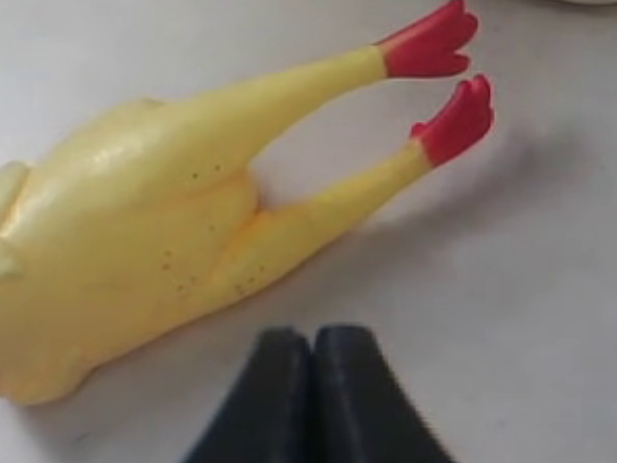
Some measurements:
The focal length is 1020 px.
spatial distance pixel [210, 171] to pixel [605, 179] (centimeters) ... 15.5
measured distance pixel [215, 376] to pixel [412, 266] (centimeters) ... 8.4
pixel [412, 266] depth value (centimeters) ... 39.1
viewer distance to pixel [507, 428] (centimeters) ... 35.8
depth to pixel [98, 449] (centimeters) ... 37.8
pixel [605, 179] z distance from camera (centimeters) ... 39.5
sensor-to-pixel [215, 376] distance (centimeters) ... 38.3
